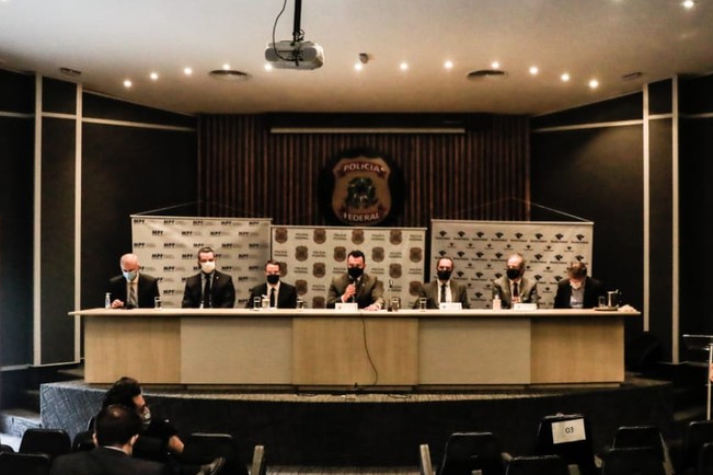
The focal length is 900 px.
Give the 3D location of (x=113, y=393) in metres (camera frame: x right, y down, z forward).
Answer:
(-1.26, 0.81, 4.67)

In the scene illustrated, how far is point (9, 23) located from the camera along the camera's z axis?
8395mm

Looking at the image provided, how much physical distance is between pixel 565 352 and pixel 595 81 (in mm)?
4214

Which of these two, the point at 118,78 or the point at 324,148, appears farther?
the point at 324,148

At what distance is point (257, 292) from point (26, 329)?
2811 mm

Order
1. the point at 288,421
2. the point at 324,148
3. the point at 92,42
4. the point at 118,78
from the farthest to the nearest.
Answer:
the point at 324,148 → the point at 118,78 → the point at 92,42 → the point at 288,421

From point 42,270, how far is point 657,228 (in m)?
7.31

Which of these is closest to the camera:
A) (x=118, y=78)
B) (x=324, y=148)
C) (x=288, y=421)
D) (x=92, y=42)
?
(x=288, y=421)

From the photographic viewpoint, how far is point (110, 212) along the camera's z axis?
1145 centimetres

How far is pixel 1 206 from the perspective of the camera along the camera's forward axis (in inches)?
404

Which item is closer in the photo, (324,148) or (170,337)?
(170,337)

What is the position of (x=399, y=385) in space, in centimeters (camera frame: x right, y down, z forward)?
(37, 128, 774)

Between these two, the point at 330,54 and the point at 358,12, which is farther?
the point at 330,54

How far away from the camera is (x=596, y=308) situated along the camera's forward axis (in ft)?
27.1

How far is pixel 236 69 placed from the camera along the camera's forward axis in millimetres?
10262

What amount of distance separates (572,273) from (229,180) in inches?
227

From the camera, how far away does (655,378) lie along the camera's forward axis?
984cm

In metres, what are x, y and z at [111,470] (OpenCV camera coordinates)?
(-0.99, 0.94, 3.65)

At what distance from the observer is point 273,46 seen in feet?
22.6

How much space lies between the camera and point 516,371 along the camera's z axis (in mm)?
7755

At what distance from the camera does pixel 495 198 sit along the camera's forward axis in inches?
509

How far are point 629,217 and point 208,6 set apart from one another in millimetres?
6225

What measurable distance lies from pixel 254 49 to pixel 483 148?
15.3 ft
